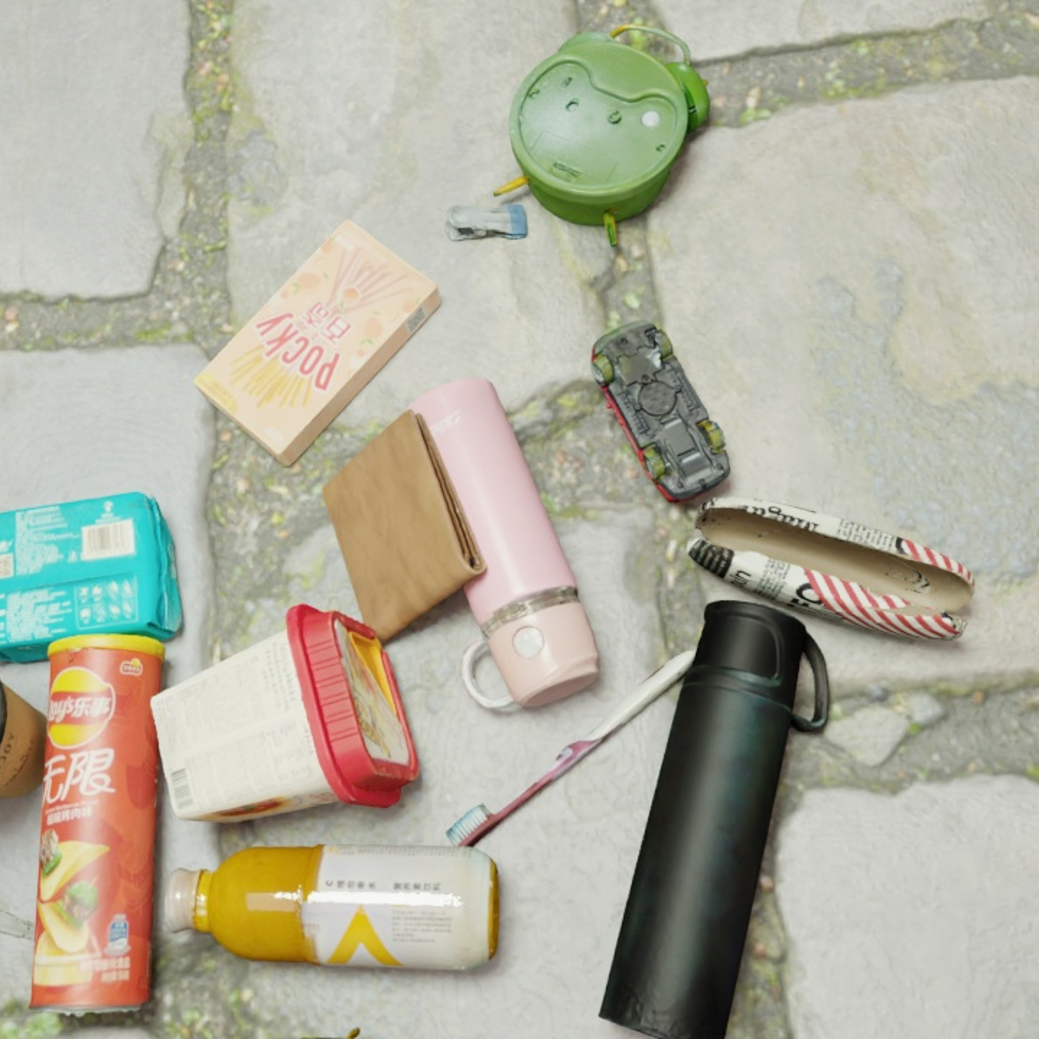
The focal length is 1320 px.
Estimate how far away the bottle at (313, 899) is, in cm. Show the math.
Edges: (166, 904), (501, 910)
Physical size across the view ≈ 19.2 cm
Size in the image = √((501 - 166)² + (910 - 904)²) = 335 px
Distance = focal length × physical size / size in the image = 1320 × 19.2 / 335 = 75.7 cm
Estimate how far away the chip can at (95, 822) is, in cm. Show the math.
Edges: (104, 635), (90, 1013)
Physical size across the view ≈ 22.6 cm
Size in the image = √((104 - 90)² + (1013 - 635)²) = 378 px
Distance = focal length × physical size / size in the image = 1320 × 22.6 / 378 = 78.9 cm
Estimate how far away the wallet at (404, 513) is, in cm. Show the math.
Edges: (367, 444), (435, 607)
Physical size across the view ≈ 10.9 cm
Size in the image = √((435 - 367)² + (607 - 444)²) = 177 px
Distance = focal length × physical size / size in the image = 1320 × 10.9 / 177 = 81.3 cm
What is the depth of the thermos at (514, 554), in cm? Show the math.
Edges: (473, 379), (537, 708)
Physical size across the view ≈ 20.6 cm
Size in the image = √((537 - 473)² + (708 - 379)²) = 335 px
Distance = focal length × physical size / size in the image = 1320 × 20.6 / 335 = 81.2 cm
